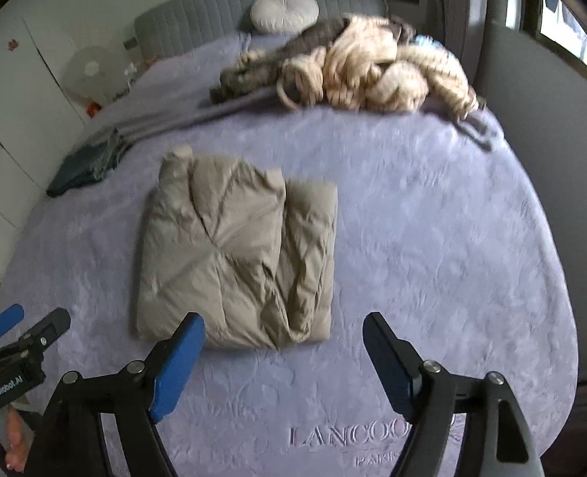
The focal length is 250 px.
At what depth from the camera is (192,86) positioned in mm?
820

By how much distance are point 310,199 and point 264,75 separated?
0.44 meters

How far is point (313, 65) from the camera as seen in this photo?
49.9 centimetres

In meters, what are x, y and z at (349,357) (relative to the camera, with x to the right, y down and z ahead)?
(0.074, 0.153, 0.294)

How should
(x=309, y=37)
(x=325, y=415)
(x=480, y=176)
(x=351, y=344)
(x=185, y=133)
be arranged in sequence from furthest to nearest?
(x=185, y=133), (x=309, y=37), (x=480, y=176), (x=351, y=344), (x=325, y=415)

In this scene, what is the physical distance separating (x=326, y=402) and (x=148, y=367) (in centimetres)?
27.1

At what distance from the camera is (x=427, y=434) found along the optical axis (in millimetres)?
44

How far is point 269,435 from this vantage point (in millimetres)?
244

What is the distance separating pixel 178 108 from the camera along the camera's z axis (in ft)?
2.38

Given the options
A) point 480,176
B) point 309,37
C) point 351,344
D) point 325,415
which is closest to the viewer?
point 325,415

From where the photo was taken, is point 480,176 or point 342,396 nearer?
point 342,396

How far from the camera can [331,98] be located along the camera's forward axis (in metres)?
0.60

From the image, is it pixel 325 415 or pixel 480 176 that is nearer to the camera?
pixel 325 415

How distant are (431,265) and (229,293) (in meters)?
0.30

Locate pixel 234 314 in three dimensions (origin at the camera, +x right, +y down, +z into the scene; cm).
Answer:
(-6.5, 8.4, 26.2)

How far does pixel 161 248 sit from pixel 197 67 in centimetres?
114.7

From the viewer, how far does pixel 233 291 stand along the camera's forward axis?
277mm

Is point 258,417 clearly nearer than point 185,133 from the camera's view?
Yes

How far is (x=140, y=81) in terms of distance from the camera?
40.99 inches

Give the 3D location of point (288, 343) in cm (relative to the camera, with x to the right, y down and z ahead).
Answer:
(-0.5, 10.7, 24.0)

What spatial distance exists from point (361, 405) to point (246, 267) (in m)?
0.23

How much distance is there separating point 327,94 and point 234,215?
0.50 m

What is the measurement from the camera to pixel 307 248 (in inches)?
11.93
